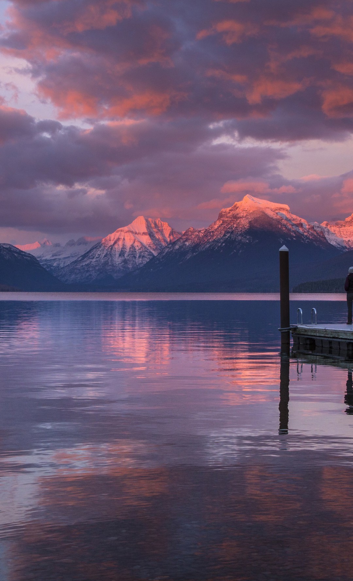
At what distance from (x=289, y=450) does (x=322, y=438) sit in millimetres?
1886

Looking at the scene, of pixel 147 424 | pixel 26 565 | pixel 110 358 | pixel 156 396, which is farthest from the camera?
pixel 110 358

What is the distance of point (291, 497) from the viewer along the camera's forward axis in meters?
12.5

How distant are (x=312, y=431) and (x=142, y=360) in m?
23.8

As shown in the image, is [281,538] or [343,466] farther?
[343,466]

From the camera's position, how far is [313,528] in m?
10.9

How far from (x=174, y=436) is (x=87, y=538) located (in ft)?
26.4

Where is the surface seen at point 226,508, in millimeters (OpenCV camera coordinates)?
(844, 3644, 11906)

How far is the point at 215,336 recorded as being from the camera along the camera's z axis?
62.2 meters

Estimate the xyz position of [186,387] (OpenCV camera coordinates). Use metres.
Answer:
(0.42, 4.00, 29.42)

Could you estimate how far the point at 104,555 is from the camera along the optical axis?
991cm

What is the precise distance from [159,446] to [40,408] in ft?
24.6

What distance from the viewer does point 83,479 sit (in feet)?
45.4

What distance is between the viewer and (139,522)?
36.8ft

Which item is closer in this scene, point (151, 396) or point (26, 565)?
point (26, 565)

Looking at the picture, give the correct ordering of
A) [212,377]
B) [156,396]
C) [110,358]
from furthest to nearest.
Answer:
1. [110,358]
2. [212,377]
3. [156,396]

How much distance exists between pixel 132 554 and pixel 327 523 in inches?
126

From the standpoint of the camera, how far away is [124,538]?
34.5ft

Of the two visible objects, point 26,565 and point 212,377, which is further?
point 212,377

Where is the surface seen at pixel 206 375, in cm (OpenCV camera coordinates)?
(139, 401, 3356)

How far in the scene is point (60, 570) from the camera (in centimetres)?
941

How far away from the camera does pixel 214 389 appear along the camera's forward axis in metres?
28.4

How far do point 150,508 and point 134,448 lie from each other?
5.02 metres
